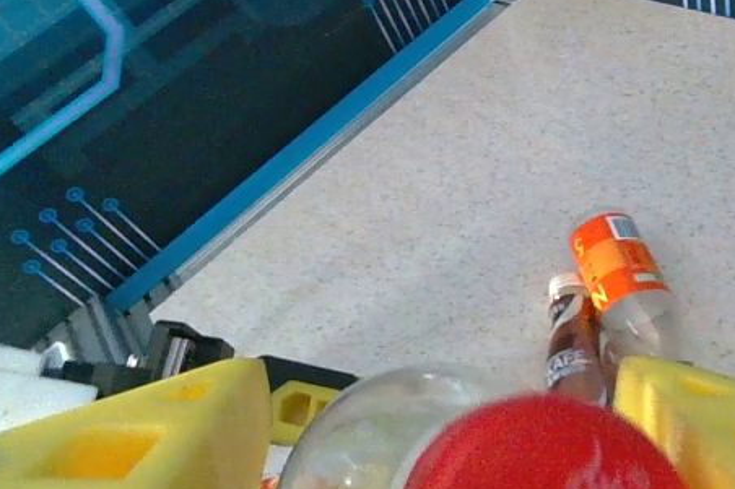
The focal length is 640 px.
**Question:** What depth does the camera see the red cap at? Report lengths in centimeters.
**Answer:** around 6 cm

